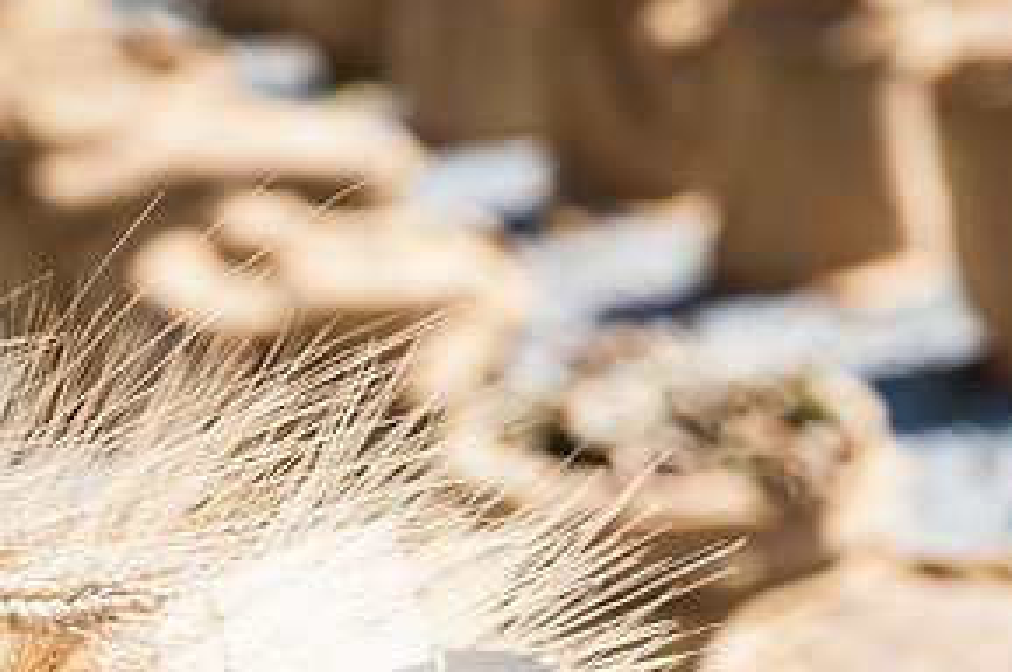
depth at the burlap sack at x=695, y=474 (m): 2.65
